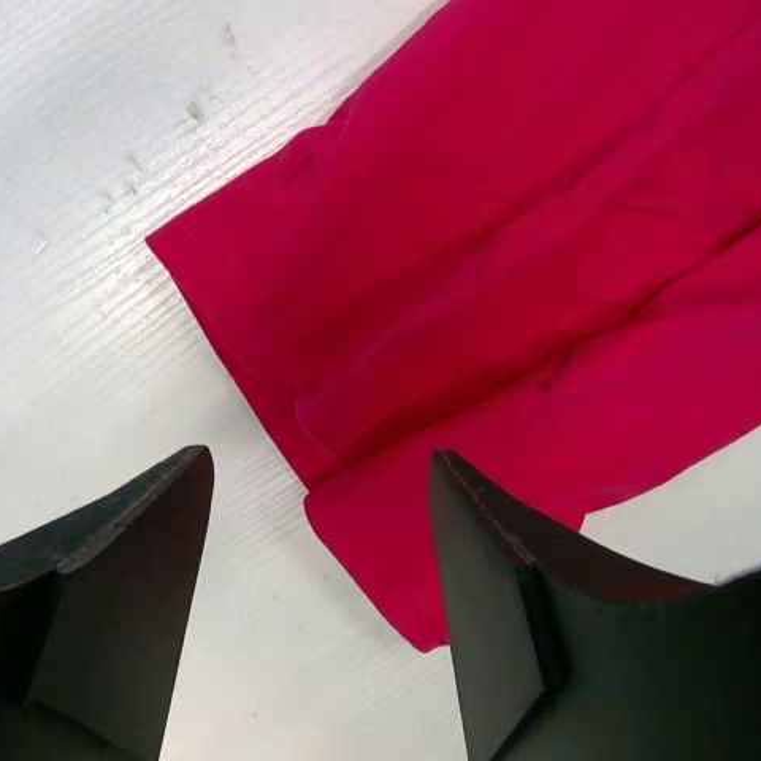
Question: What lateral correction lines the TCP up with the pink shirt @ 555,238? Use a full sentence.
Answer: Seen from the wrist camera, the pink shirt @ 555,238 is offset from the fingertips by 88 mm to the right.

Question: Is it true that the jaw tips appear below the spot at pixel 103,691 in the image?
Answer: No.

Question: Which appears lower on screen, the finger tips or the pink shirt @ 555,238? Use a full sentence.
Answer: The finger tips are lower in the picture.

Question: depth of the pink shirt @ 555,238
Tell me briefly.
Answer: The camera depth at the pink shirt @ 555,238 is 243 mm.

